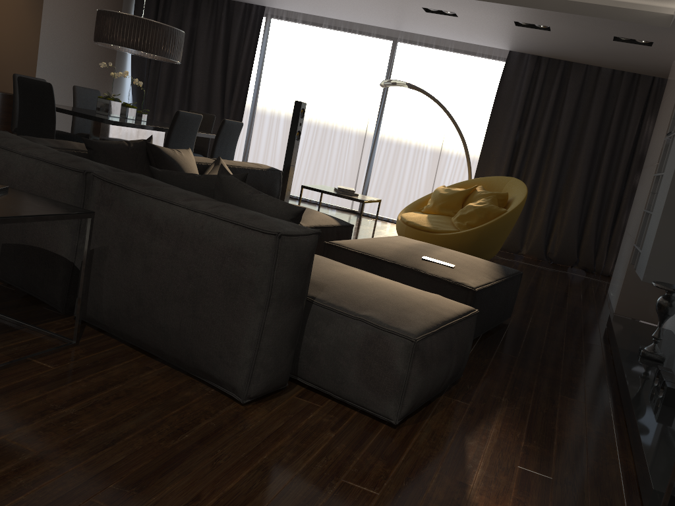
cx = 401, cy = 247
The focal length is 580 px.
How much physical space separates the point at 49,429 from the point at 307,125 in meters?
6.98

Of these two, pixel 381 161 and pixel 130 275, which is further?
pixel 381 161

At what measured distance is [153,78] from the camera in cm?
848

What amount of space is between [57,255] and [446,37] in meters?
5.72

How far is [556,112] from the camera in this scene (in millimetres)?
7365

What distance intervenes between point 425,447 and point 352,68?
6837mm

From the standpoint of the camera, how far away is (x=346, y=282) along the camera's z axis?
2619 mm

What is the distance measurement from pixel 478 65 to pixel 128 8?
16.7 feet

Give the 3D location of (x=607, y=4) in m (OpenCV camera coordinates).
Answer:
(1.81, -2.13, 5.09)

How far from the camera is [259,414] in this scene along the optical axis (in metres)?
2.14

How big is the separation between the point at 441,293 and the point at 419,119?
5102mm

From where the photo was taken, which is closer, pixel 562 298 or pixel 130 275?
pixel 130 275

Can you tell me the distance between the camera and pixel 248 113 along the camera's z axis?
27.7ft

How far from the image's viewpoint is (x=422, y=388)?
7.50 feet

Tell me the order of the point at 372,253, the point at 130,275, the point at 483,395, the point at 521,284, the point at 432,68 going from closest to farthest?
the point at 130,275 → the point at 483,395 → the point at 372,253 → the point at 521,284 → the point at 432,68

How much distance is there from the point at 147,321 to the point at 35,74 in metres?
6.38

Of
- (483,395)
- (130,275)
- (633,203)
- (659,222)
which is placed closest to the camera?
(130,275)

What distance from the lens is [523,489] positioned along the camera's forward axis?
2025mm

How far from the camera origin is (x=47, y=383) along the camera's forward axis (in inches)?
80.1

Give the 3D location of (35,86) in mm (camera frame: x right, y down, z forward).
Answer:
(-3034, -1333, 4809)

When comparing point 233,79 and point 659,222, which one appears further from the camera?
point 233,79

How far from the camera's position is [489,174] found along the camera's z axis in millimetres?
7566

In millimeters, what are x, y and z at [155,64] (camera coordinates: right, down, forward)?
(-3577, -2661, 8459)
